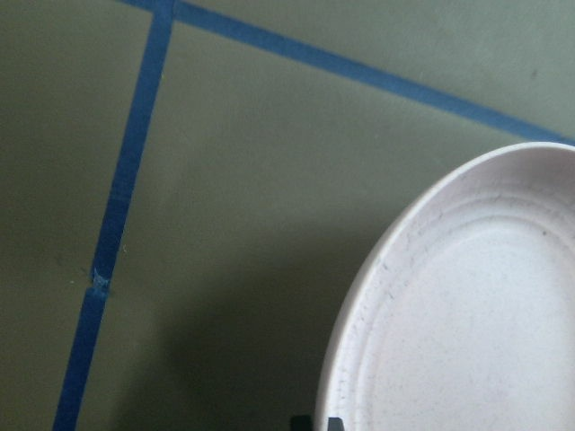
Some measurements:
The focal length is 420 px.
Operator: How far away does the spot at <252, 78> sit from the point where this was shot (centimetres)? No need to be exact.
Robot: 21 centimetres
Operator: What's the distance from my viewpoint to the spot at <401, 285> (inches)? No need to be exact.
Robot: 7 inches
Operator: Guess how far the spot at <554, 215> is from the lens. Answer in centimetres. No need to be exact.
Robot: 21 centimetres
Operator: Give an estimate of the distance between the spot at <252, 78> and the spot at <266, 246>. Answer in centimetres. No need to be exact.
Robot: 9 centimetres
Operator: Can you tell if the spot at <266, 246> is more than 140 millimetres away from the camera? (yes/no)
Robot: Yes
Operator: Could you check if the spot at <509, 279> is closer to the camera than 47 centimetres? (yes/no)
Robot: Yes
